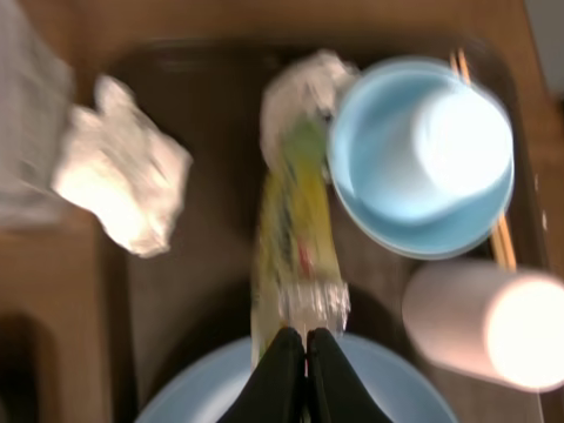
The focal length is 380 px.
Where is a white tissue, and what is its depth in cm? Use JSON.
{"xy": [121, 175], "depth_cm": 20.9}
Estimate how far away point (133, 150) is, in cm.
21.9
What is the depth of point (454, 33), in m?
0.294
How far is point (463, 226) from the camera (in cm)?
23.7
